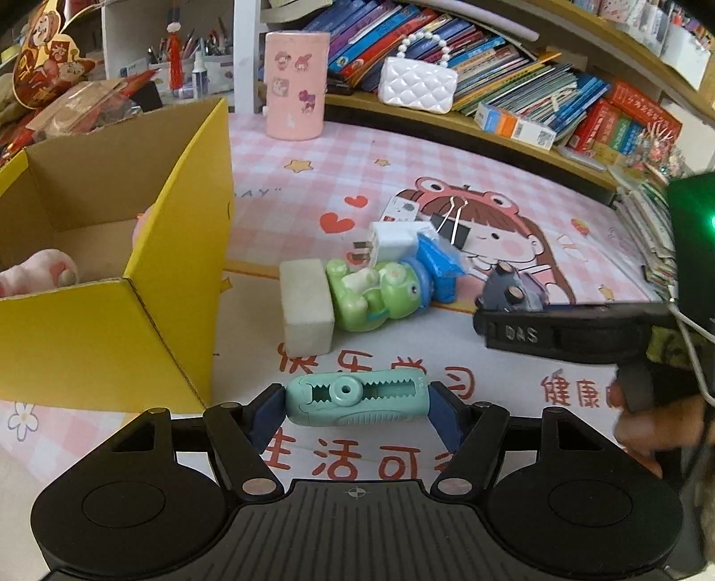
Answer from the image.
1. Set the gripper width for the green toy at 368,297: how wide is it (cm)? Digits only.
4.3
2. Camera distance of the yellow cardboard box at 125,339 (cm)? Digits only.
11.5
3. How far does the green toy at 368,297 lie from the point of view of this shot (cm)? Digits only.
21.3
